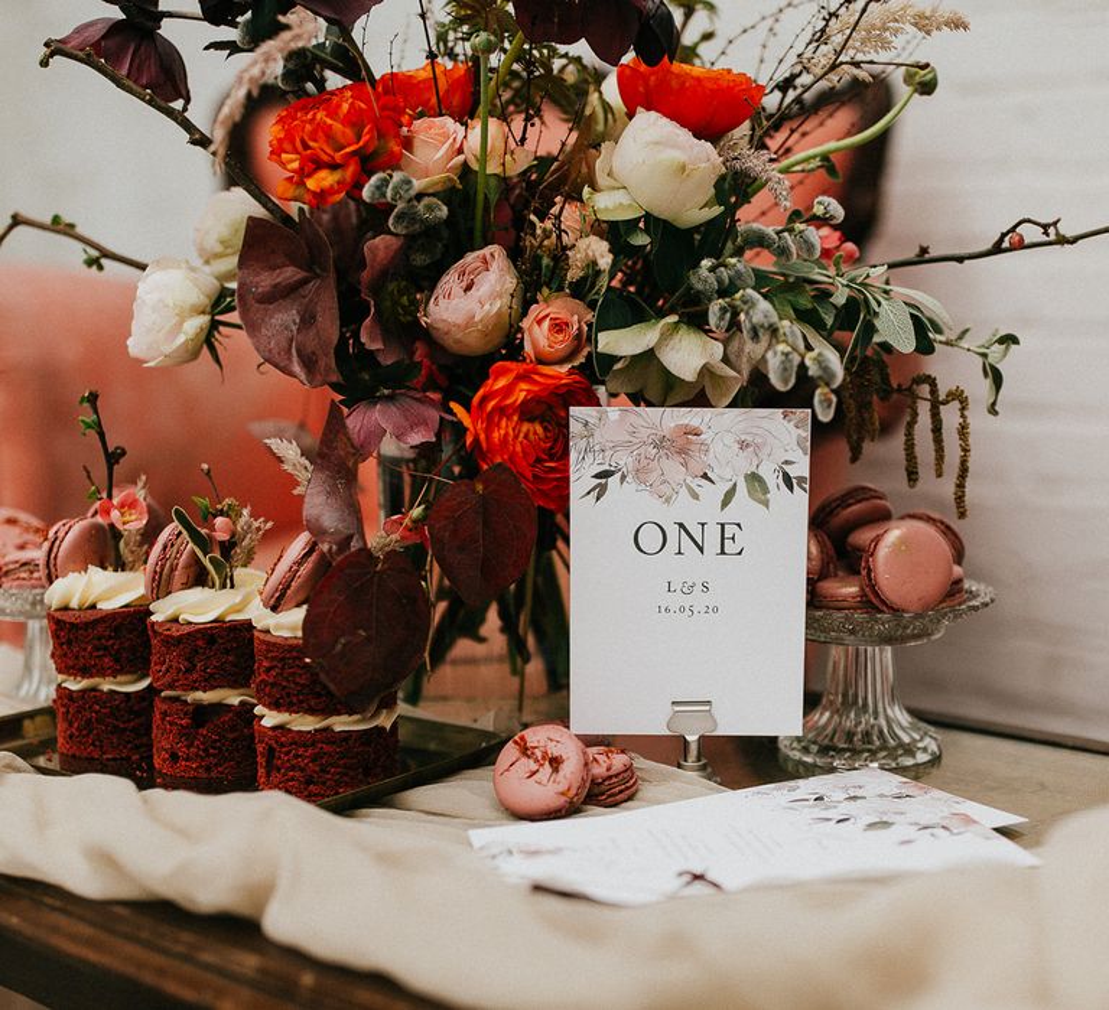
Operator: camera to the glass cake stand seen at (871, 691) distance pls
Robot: approximately 87.5 cm
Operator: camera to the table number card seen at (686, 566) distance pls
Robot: approximately 79.0 cm
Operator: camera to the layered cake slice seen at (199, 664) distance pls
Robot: approximately 78.0 cm
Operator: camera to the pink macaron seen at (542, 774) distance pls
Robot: approximately 74.3 cm
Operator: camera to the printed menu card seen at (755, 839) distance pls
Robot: approximately 69.7 cm
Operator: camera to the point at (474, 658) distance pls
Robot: approximately 97.4 cm
